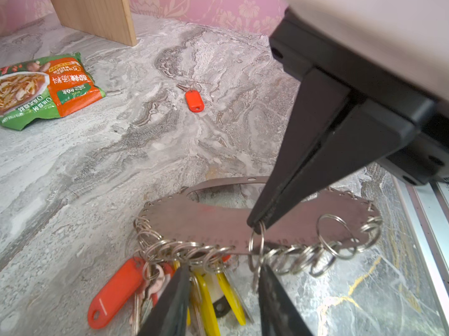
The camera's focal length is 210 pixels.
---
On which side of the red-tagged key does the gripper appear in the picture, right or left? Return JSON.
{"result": "right"}
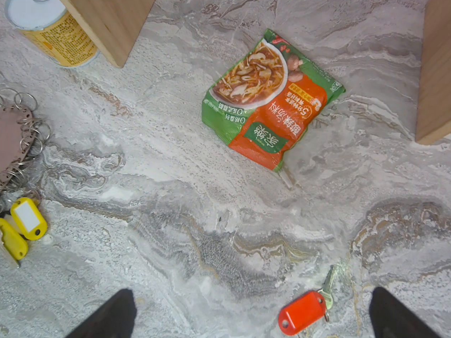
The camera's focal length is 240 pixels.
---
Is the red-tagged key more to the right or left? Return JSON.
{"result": "right"}
